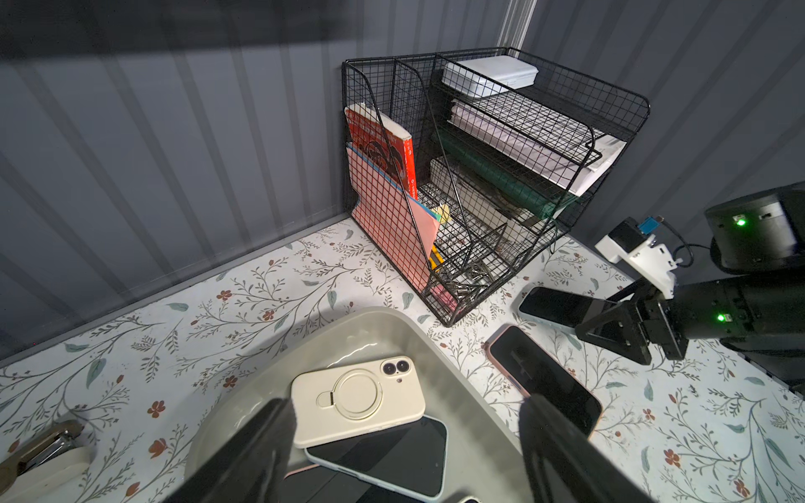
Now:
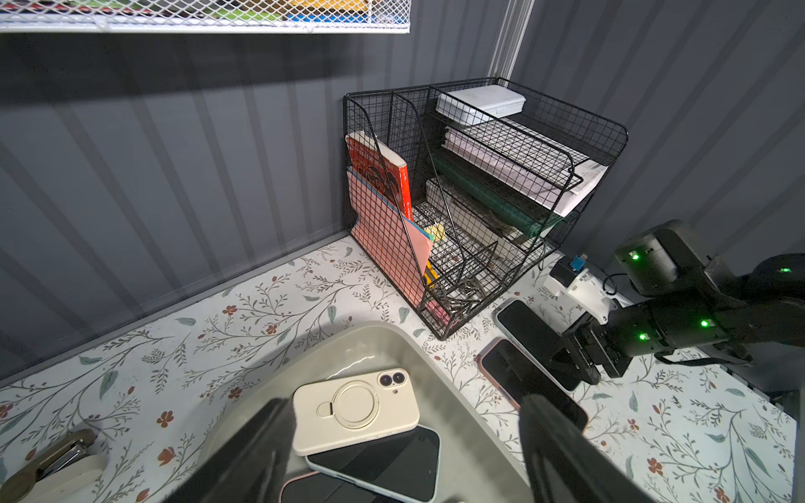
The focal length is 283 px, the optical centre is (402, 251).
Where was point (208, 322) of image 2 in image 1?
[201, 308]
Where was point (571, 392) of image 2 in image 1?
[584, 381]
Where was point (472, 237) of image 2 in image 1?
[479, 220]
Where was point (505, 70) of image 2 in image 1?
[516, 39]
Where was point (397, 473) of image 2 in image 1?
[402, 465]
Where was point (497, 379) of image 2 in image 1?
[506, 368]
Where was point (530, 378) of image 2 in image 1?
[540, 367]
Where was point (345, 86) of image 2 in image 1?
[344, 52]
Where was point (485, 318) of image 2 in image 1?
[493, 304]
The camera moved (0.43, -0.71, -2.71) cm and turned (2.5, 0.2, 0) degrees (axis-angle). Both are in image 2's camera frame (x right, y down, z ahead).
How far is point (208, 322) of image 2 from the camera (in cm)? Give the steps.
Match in image 1: (201, 308)
Lens distortion: small
Corrected for the turn = (201, 308) rotated by (-2.5, -0.2, 0) degrees = (198, 321)
Shift in x = 198 − 208 = -10 px
Pixels from centre = 198 − 402 = -204 px
Depth = (focal length × move right − pixels from centre × move ahead) / shift = (283 × 0.43 − (-204) × (-2.71)) / (-10) = (121.69 − 552.84) / (-10) = -431.15 / (-10) = 43.1 cm
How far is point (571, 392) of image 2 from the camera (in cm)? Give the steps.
Match in image 1: (584, 381)
Lens distortion: small
Corrected for the turn = (584, 381) rotated by (-2.5, -0.2, 0) degrees = (586, 396)
Shift in x = 586 − 571 = 15 px
Pixels from centre = 586 − 402 = 184 px
Depth = (focal length × move right − pixels from centre × move ahead) / shift = (283 × 0.43 − 184 × (-2.71)) / 15 = (121.69 − (-498.64)) / 15 = 620.33 / 15 = 41.4 cm
